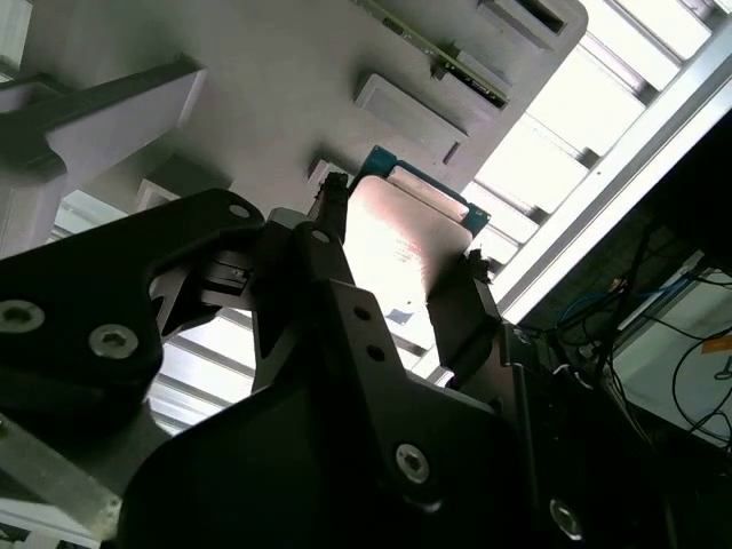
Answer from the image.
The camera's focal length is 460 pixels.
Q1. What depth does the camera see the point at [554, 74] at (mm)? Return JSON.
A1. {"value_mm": 222}

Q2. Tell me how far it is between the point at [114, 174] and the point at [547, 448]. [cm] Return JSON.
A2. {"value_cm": 24.9}

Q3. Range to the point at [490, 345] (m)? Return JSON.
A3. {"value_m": 0.122}

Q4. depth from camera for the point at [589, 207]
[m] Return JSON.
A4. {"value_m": 0.259}

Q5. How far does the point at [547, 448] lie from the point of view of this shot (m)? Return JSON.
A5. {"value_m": 0.078}

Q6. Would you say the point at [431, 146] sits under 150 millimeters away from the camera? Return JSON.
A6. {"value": false}

